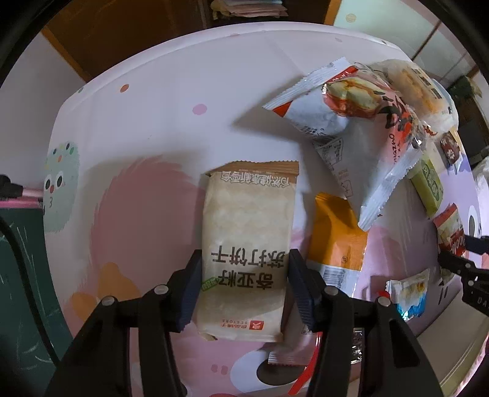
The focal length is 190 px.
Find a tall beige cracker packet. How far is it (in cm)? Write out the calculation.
Position in the image: (250, 199)
Edges: (202, 244), (288, 252)
Size in pixels = √((288 − 202)² + (252 − 244)²) = 86 px
True size ≈ 5.1 cm
Distance = focal length × true size ÷ size in pixels = 190 × 5.1 ÷ 86 = 11.3 cm
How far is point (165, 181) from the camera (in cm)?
12.7
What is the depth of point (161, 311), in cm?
6.3
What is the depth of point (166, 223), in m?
0.122
